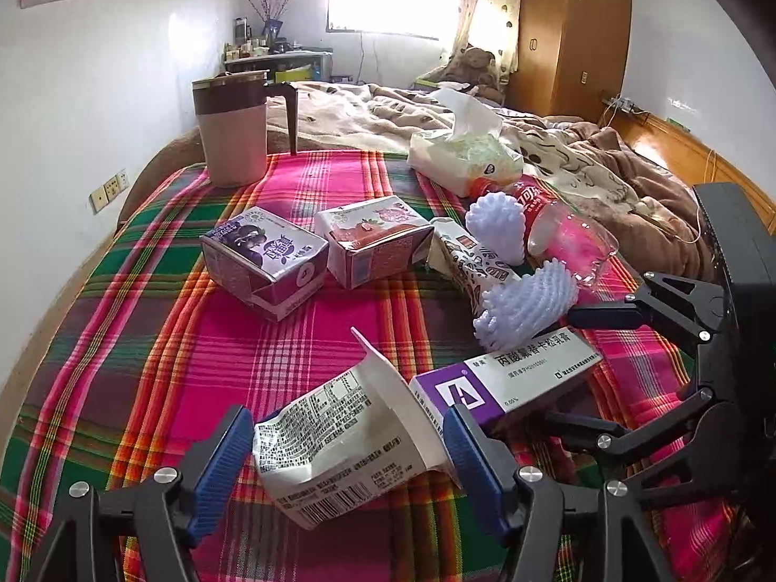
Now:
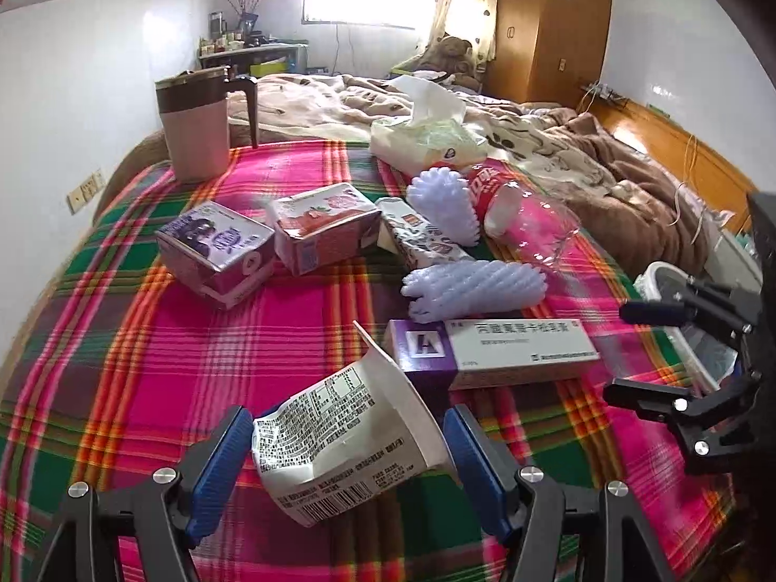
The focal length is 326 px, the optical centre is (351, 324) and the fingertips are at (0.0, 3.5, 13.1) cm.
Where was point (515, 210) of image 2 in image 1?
[555, 229]
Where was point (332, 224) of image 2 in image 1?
[385, 238]
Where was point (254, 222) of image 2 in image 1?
[306, 231]
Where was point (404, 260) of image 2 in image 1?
[461, 282]
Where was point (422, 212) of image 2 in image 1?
[477, 236]
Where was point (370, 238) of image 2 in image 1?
[421, 254]
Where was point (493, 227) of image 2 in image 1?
[534, 245]
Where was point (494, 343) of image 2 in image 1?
[542, 368]
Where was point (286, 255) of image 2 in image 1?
[338, 268]
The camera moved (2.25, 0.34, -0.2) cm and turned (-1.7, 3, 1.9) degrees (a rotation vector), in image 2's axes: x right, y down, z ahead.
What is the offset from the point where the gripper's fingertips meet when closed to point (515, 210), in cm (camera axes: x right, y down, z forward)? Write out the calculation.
In image 1: (555, 229)
Lens distortion: too large to triangulate
Estimated depth ≈ 22.4 cm
Right of the camera ≈ 13.1 cm
Down from the camera ≈ -9.0 cm
Offset = (right, down, depth) - fingertips = (13.1, -9.0, 22.4) - (0.0, 3.5, 13.1) = (13.1, -12.5, 9.3) cm
Would closing now pinch that exact spot? no
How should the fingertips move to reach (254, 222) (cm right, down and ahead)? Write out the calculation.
In image 1: (306, 231)
Lens distortion: too large to triangulate
Estimated depth ≈ 20.2 cm
Right of the camera ≈ -6.4 cm
Down from the camera ≈ -6.7 cm
Offset = (right, down, depth) - fingertips = (-6.4, -6.7, 20.2) - (0.0, 3.5, 13.1) = (-6.4, -10.2, 7.1) cm
Would closing now pinch that exact spot? no
